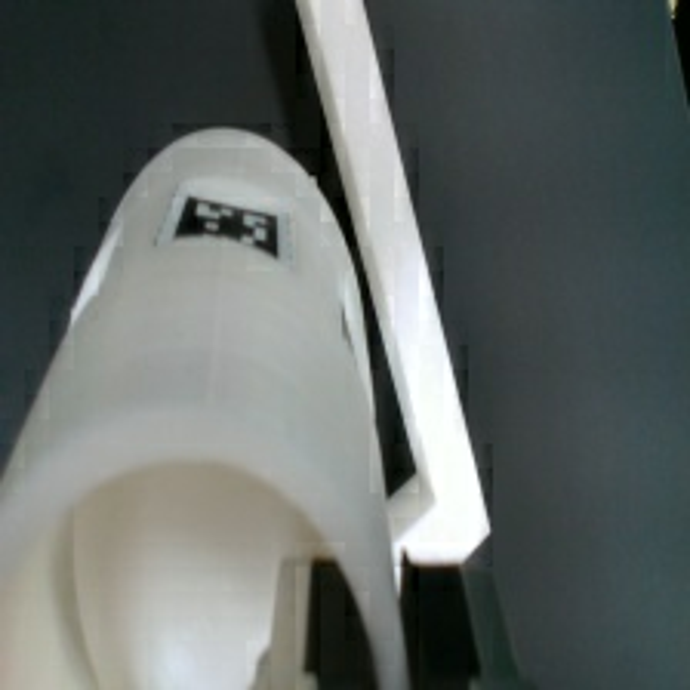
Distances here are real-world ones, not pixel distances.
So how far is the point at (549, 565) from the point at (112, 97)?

approx 24.9 cm

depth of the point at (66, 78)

Somewhere near 20.8 cm.

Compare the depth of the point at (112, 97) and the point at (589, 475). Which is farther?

The point at (589, 475) is further.

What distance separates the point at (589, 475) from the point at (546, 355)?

Around 4.5 cm.

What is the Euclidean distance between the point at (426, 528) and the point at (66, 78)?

roughly 19.0 cm

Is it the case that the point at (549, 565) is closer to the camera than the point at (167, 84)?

nope

